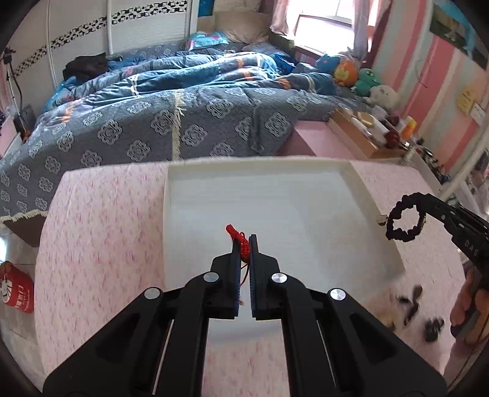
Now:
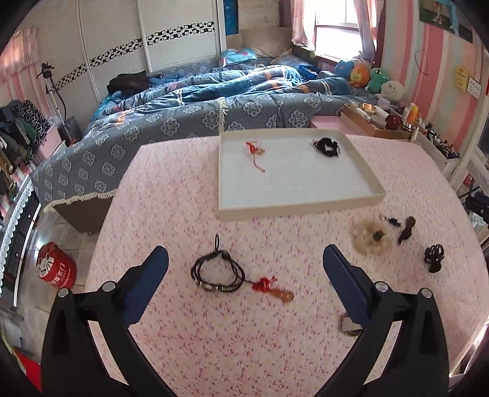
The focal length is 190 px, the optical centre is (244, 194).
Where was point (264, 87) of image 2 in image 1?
[234, 76]
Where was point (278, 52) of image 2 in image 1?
[253, 38]
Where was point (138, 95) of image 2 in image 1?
[90, 82]
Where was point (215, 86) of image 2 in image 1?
[177, 72]
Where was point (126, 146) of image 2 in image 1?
[60, 158]
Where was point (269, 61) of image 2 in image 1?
[241, 47]
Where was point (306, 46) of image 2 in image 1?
[285, 35]
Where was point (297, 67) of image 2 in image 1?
[272, 55]
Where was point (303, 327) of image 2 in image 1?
out of view
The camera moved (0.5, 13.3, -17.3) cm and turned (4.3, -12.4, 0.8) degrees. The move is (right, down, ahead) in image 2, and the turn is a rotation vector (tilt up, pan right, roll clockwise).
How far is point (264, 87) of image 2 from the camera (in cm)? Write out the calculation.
Match in image 1: (234, 76)
Lens distortion: too large to triangulate
Depth by eye ~ 116.9 cm
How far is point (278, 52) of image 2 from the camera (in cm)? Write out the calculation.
Match in image 1: (253, 38)
Lens distortion: too large to triangulate
Depth by eye ~ 185.4 cm
